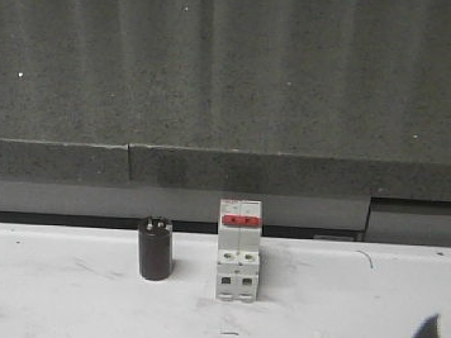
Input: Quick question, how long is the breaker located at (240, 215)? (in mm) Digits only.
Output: 83
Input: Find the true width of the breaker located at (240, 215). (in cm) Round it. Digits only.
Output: 3
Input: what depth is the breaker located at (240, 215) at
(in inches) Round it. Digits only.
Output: 20
